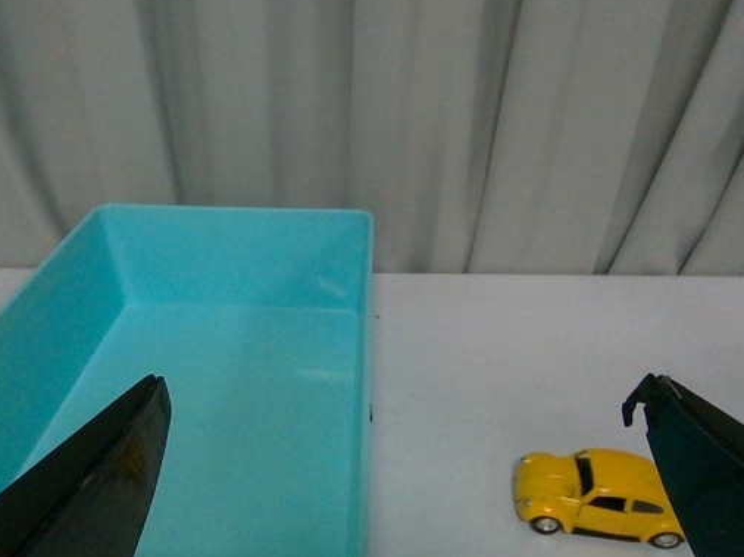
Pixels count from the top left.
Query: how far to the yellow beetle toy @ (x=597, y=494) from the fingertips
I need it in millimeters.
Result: 293 mm
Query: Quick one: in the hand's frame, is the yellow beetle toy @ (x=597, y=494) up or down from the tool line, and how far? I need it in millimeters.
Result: down: 216 mm
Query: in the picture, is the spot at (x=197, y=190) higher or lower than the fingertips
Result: higher
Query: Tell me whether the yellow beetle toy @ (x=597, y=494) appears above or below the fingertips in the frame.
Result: below
